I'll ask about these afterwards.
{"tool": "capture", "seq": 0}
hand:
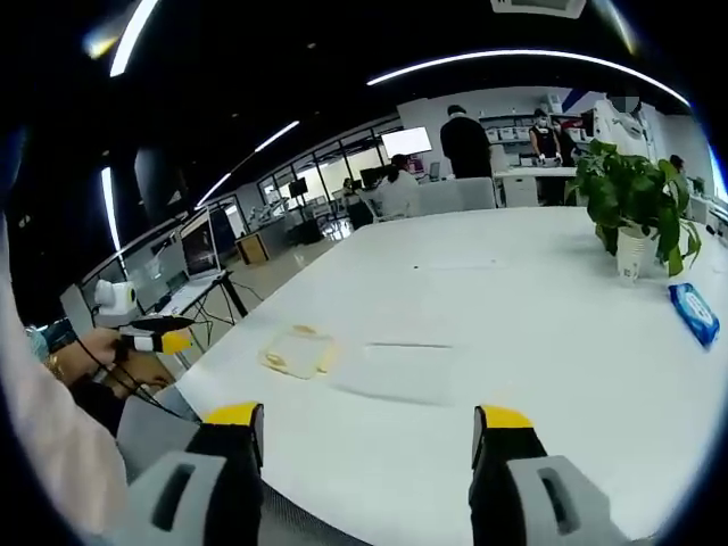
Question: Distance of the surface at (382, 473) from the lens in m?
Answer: 0.213 meters

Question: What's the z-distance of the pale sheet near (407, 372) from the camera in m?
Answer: 0.341 meters

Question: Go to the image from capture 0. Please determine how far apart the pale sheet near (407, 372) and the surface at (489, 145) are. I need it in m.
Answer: 2.484 meters

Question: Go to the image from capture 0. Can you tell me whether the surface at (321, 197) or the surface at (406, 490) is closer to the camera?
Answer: the surface at (406, 490)

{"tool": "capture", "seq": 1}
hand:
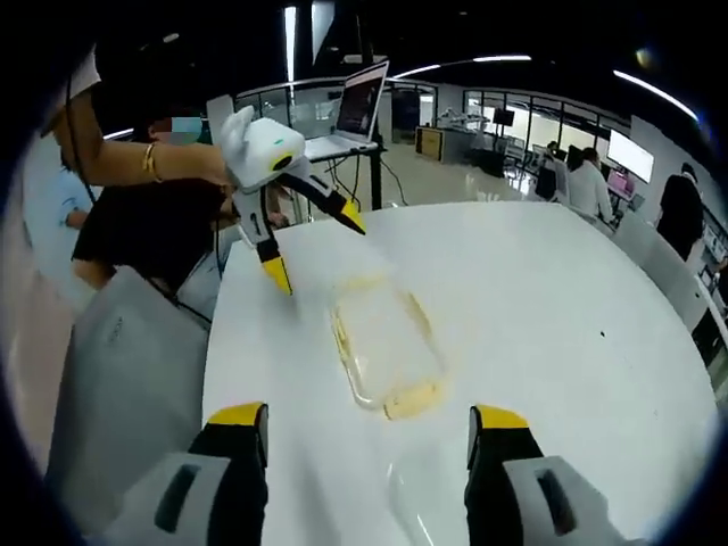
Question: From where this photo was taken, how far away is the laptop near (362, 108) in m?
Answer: 0.510 meters

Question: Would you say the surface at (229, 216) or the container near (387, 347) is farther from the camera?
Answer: the surface at (229, 216)

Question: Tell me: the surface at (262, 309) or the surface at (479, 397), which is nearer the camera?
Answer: the surface at (479, 397)

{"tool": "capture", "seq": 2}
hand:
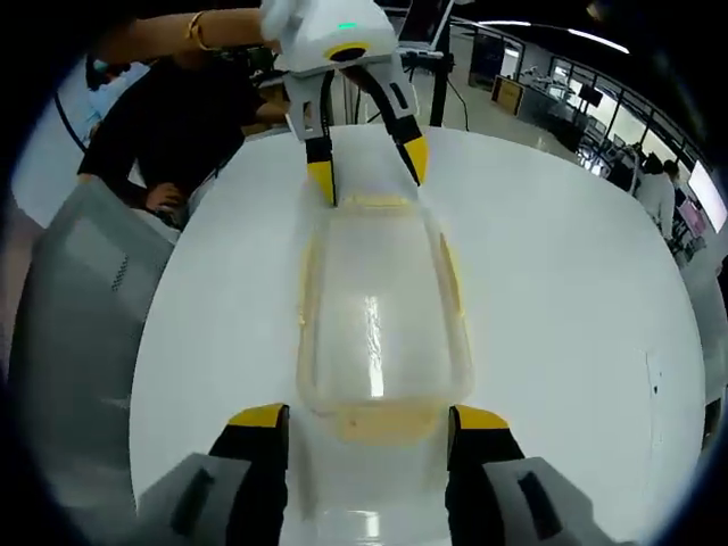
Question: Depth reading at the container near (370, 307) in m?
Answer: 0.171 meters

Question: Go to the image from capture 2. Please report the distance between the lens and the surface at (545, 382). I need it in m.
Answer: 0.136 meters

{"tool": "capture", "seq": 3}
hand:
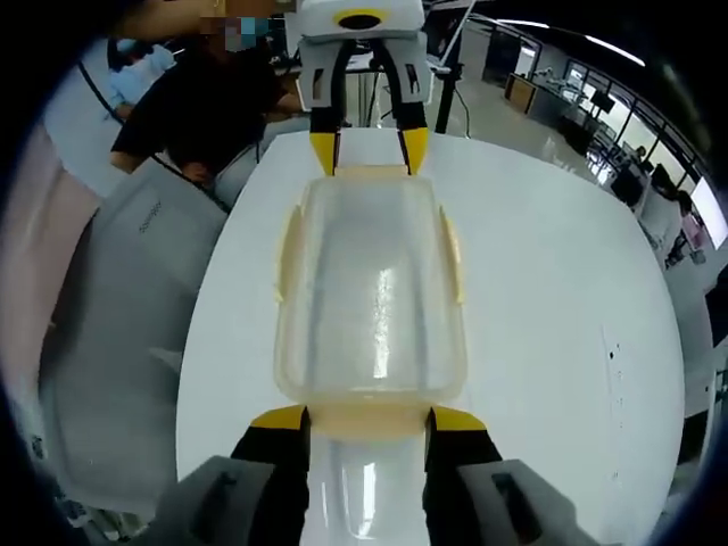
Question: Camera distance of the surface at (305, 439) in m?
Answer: 0.088 meters

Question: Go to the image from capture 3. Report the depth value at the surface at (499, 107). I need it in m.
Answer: 2.561 meters

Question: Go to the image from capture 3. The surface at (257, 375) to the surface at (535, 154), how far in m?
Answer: 3.087 meters

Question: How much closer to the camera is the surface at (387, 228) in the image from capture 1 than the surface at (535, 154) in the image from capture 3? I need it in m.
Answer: 1.377 meters

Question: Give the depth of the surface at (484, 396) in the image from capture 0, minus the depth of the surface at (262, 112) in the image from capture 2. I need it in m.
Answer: -0.404 meters

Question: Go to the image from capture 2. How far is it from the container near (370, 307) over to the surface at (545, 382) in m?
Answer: 0.150 meters

